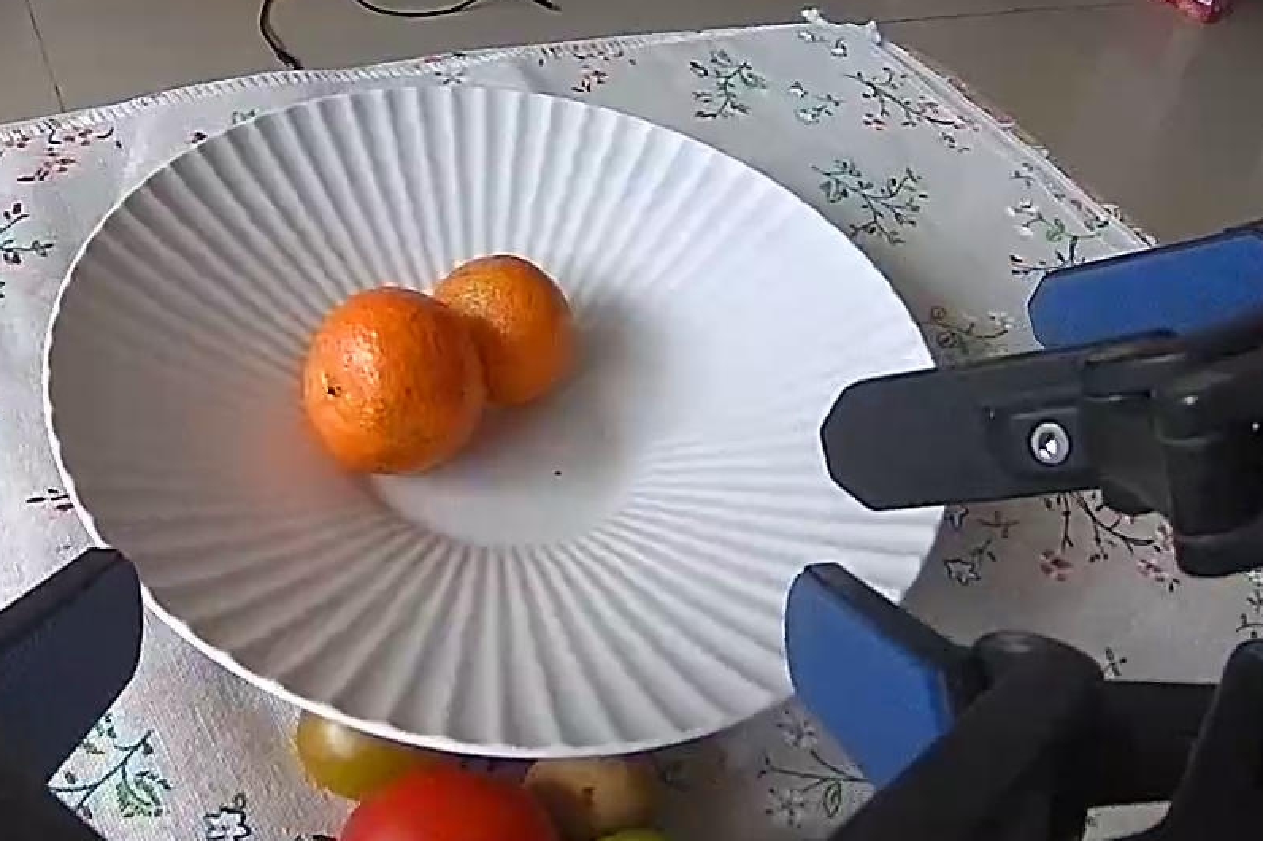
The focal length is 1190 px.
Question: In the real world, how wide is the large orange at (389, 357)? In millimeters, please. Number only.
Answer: 41

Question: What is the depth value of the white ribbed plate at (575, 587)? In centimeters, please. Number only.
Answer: 25.4

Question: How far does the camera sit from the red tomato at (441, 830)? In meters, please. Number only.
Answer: 0.189

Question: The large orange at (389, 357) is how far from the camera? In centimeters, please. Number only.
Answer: 25.8

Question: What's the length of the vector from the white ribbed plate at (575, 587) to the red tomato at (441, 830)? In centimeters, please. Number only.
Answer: 7.6

